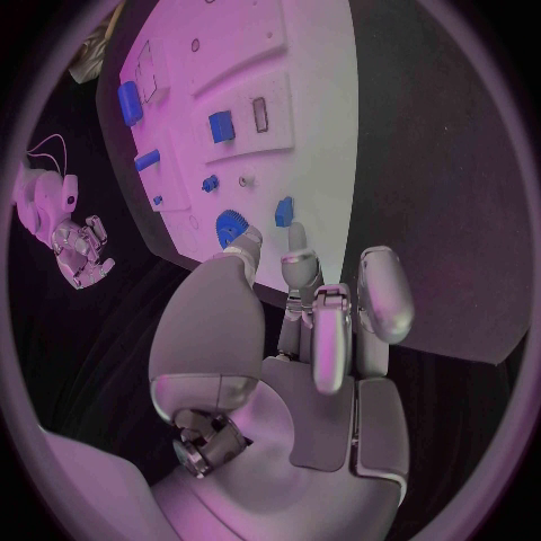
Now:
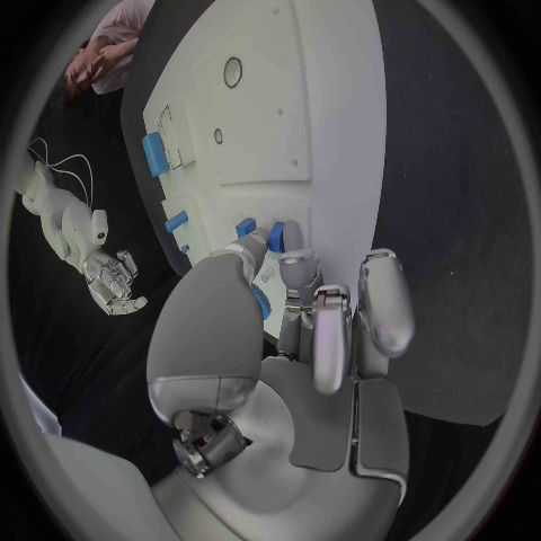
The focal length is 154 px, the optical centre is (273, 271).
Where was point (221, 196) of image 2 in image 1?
[195, 110]
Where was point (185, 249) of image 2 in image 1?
[157, 201]
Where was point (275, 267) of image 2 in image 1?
[257, 171]
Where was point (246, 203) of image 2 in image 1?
[221, 100]
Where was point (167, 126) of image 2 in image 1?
[144, 65]
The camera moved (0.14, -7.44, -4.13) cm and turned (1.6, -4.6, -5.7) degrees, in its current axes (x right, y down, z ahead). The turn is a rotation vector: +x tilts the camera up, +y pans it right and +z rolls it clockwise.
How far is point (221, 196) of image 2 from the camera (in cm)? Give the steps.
Same point in image 1: (195, 110)
Lens distortion: too large to triangulate
Estimated depth ~ 17.3 cm
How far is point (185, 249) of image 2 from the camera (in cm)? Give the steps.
Same point in image 1: (157, 201)
Lens distortion: too large to triangulate
Estimated depth ~ 27.7 cm
